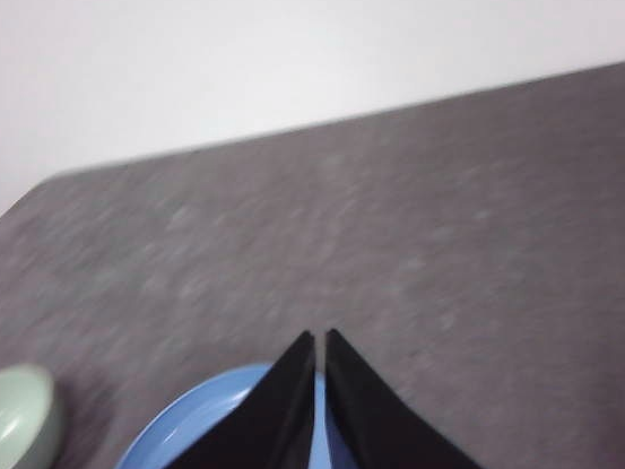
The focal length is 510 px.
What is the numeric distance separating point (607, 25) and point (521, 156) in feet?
0.726

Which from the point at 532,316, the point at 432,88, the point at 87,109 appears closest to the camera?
the point at 532,316

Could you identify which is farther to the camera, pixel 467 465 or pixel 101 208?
pixel 101 208

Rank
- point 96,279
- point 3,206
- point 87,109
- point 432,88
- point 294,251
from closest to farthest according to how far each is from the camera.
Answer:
point 294,251, point 96,279, point 432,88, point 87,109, point 3,206

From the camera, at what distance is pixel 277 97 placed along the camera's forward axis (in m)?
0.783

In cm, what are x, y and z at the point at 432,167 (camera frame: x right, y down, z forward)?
(14.0, -7.8, 59.3)

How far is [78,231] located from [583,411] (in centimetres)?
69.8

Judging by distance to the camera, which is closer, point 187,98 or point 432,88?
point 432,88

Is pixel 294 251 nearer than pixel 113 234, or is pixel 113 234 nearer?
pixel 294 251

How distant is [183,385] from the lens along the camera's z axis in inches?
18.11

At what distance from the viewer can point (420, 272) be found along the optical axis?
47.0 cm

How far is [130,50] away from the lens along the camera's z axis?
79.2 centimetres

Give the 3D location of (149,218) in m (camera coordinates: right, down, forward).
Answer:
(-0.232, -0.023, 0.730)

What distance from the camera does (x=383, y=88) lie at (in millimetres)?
734

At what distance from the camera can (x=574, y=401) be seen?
0.334 meters

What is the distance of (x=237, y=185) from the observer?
28.35 inches

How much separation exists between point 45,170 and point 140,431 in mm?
743

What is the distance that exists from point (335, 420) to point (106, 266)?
0.625m

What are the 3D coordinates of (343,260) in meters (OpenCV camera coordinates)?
(0.031, 0.027, 0.519)

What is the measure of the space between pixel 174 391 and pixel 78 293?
253mm

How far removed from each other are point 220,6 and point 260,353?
1.655 ft

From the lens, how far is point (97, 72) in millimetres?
833

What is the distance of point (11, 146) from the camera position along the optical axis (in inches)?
38.91
